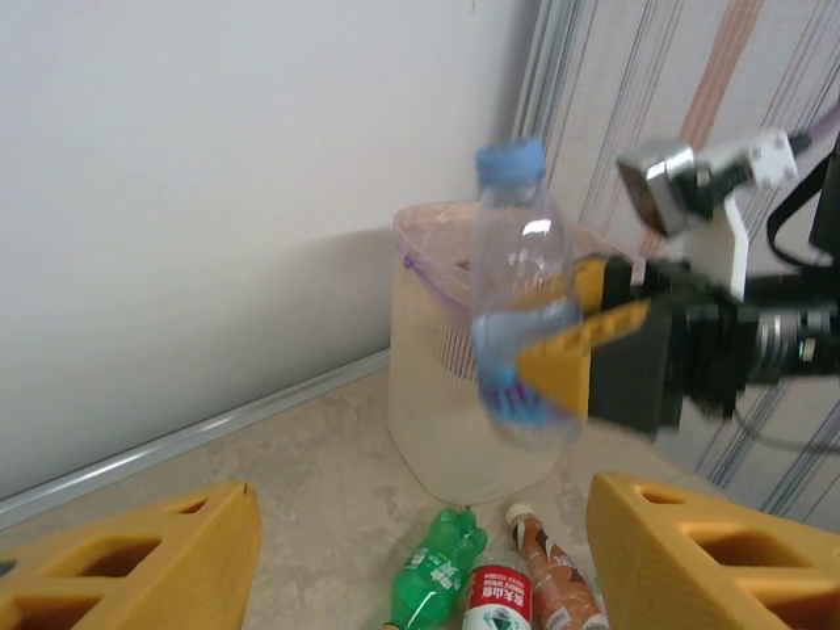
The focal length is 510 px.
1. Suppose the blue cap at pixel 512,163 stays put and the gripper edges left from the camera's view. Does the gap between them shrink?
No.
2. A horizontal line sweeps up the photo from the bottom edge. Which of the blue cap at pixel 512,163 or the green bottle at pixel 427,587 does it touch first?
The green bottle.
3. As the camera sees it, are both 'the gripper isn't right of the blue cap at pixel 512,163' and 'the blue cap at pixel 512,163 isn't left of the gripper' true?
Yes.
